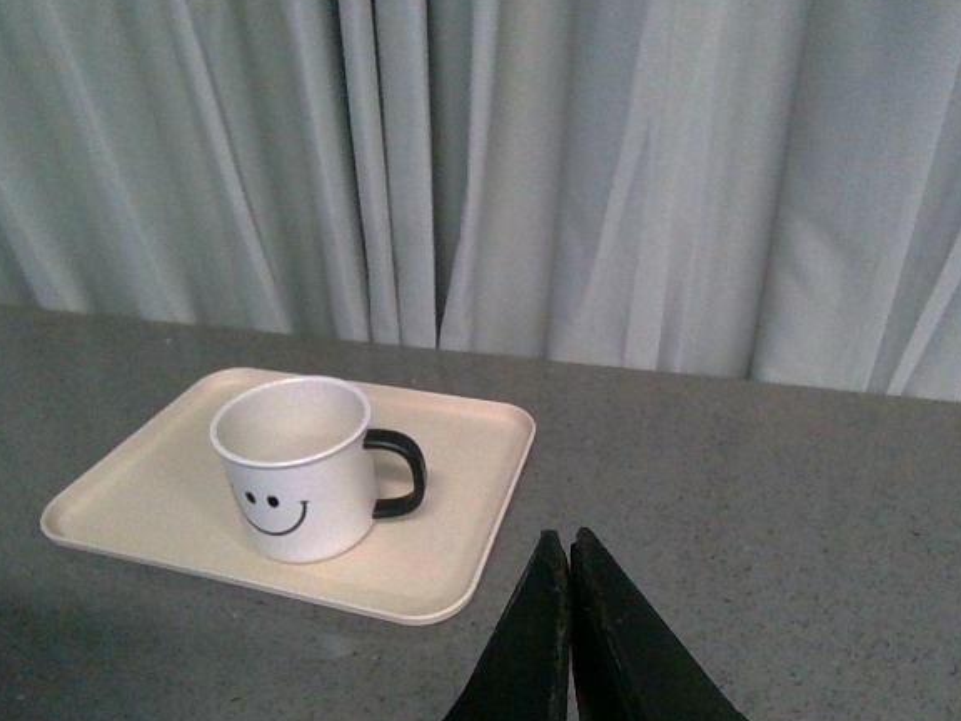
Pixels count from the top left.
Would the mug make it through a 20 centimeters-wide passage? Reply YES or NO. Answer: YES
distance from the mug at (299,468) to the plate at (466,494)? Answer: 14.3 centimeters
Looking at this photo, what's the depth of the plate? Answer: 48.4 centimeters
